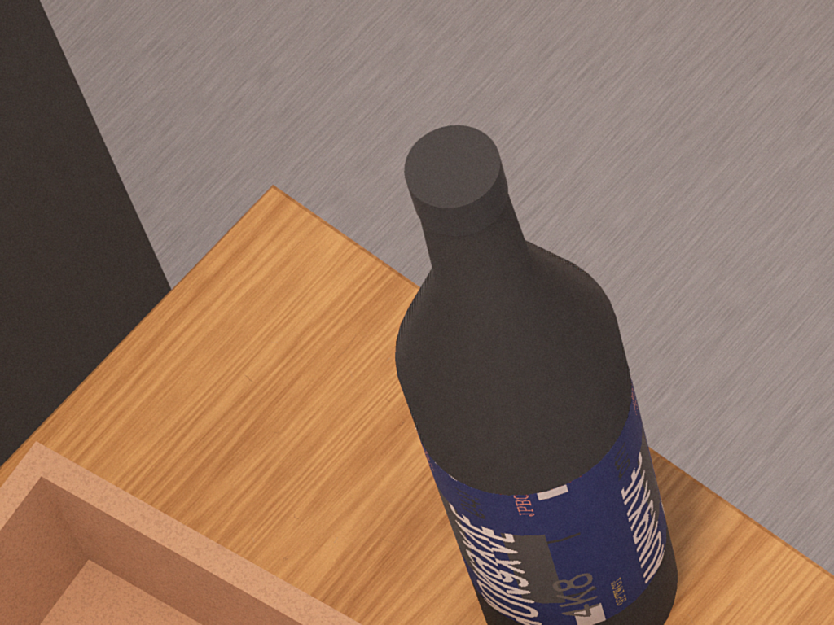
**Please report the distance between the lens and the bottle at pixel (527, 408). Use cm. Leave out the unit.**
118

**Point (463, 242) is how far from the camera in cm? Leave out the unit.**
112

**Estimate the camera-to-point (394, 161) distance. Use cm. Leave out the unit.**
260

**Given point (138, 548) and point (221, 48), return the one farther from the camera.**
point (221, 48)

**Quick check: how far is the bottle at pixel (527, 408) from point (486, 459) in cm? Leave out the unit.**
3

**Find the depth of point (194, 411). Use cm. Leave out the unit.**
143

